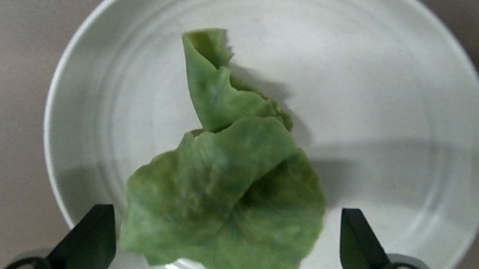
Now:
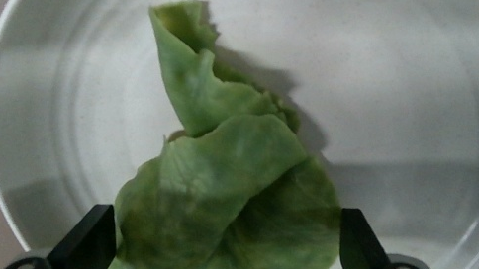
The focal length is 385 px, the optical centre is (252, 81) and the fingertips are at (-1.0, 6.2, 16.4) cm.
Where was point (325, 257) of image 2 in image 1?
[312, 233]
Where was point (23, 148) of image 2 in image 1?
[71, 142]
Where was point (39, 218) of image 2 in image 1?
[79, 196]
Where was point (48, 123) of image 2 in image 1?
[92, 123]
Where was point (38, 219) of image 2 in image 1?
[78, 197]
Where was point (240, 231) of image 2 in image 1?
[242, 209]
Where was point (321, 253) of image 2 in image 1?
[308, 229]
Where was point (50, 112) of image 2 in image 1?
[95, 115]
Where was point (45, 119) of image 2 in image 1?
[89, 120]
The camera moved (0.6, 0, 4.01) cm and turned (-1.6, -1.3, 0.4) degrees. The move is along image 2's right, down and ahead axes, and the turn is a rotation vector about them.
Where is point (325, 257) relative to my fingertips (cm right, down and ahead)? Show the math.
Match in image 1: (312, 233)
Lens distortion: small
Without the rotation = (312, 233) rotated by (1.6, 1.3, -0.4) degrees = (321, 221)
Shift in y = 221 - 257 = -36 px
Pixels from centre = 221 - 81 = 140 px
Depth = (focal length × move down - pixels from centre × move ahead) / shift = (385 × 0 - 140 × 4.01) / (-36) = (0 - 561.4) / (-36) = -561.4 / (-36) = 15.6 cm
Right of the camera = (x - centre x) × depth / focal length = (325 - 252) × 15.6 / 385 = 3.0 cm
Down from the camera = (y - centre y) × depth / focal length = (257 - 81) × 15.6 / 385 = 7.1 cm
Offset = (right, down, depth) - fingertips = (3.0, 7.1, 15.6) - (-1.0, 6.2, 16.4) = (4.0, 0.9, -0.8) cm
Would closing now pinch that exact spot? maybe
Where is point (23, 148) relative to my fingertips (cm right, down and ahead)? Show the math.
Match in image 1: (71, 142)
Lens distortion: small
Without the rotation = (71, 142) rotated by (1.6, 1.3, -0.4) degrees = (83, 132)
Shift in x = 83 - 23 = 60 px
Pixels from centre = 83 - 252 = -169 px
Depth = (focal length × move right - pixels from centre × move ahead) / shift = (385 × 0.6 - (-169) × 4.01) / 60 = (231 - (-677.69)) / 60 = 908.69 / 60 = 15.1 cm
Right of the camera ≈ -9.1 cm
Down from the camera ≈ 2.7 cm
Offset = (right, down, depth) - fingertips = (-9.1, 2.7, 15.1) - (-1.0, 6.2, 16.4) = (-8.1, -3.5, -1.3) cm
Would closing now pinch that exact spot? no
